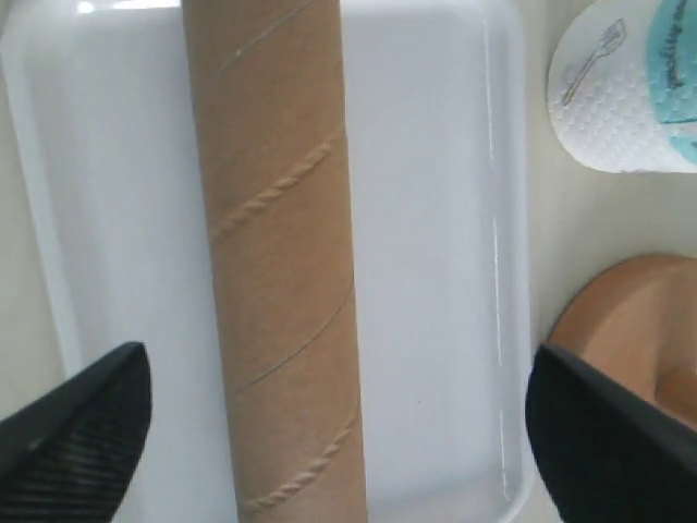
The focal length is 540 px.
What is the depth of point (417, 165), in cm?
23.5
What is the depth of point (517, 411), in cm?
26.1
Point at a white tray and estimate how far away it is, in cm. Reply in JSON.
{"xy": [436, 218], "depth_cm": 24.1}
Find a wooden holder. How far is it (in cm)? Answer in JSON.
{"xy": [632, 328], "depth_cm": 25.2}
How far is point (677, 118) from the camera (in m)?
0.182
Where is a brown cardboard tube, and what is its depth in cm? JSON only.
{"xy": [278, 251], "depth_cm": 16.4}
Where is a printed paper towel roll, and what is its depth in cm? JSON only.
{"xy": [626, 88], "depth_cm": 19.8}
